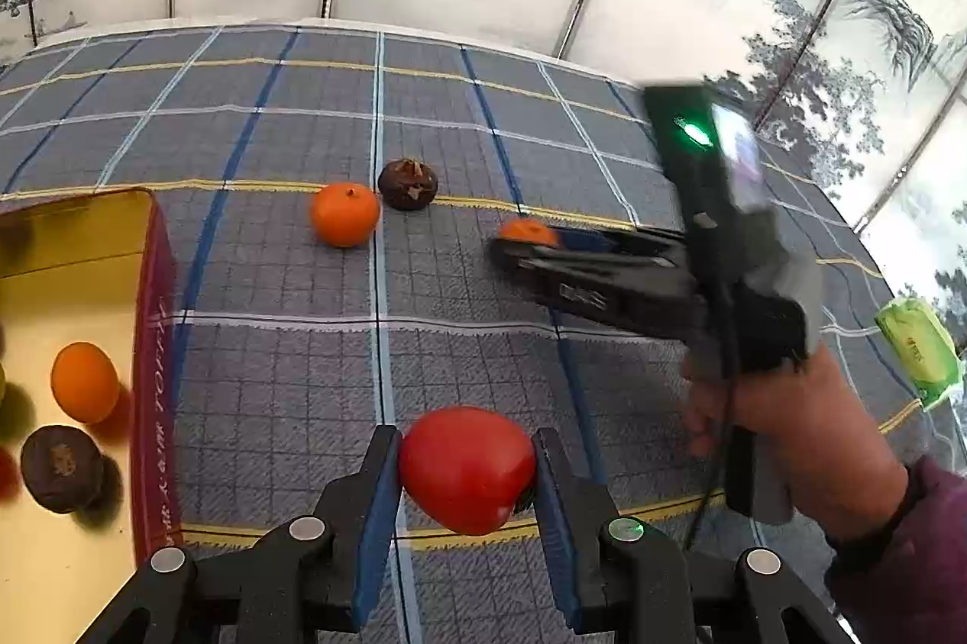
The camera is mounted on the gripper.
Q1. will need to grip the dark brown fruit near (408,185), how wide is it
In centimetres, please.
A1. Approximately 3.9 centimetres.

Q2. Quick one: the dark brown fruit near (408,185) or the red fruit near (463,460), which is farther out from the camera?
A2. The dark brown fruit.

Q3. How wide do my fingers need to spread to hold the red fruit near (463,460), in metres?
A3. Approximately 0.030 metres.

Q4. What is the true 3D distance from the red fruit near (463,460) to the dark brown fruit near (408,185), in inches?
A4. Approximately 8.8 inches.

